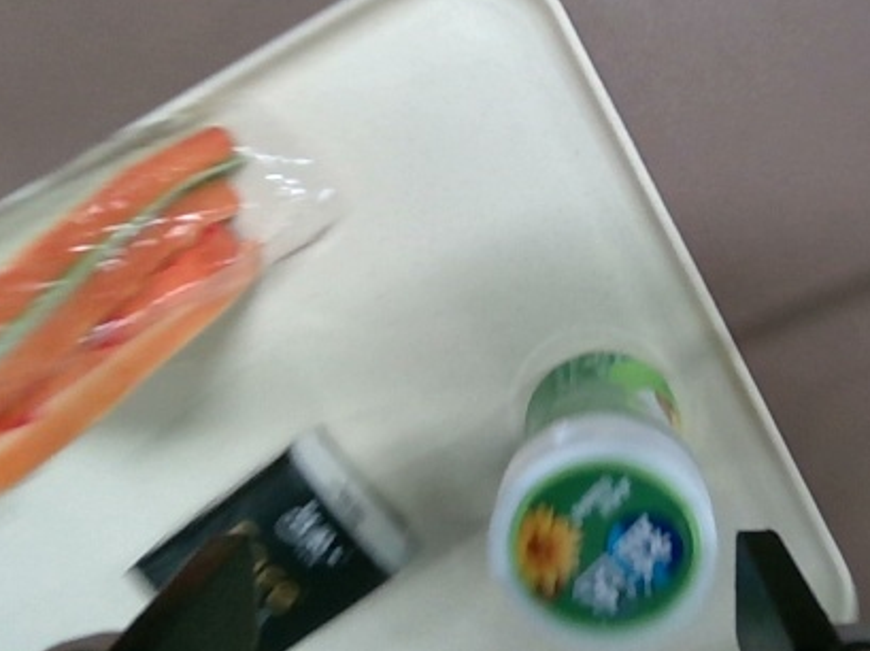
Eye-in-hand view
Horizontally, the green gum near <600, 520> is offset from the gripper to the right.
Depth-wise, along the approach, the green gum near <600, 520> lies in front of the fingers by 3.4 centimeters.
